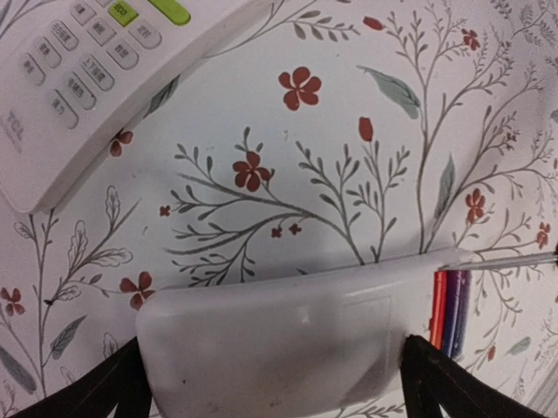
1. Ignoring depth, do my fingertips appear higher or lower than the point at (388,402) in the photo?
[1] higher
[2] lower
[1]
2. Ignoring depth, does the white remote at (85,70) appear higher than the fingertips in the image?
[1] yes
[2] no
[1]
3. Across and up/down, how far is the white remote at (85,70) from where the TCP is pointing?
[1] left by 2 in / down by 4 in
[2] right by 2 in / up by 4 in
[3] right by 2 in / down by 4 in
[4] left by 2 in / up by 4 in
[4]
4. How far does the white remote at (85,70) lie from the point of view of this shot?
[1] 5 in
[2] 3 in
[2]
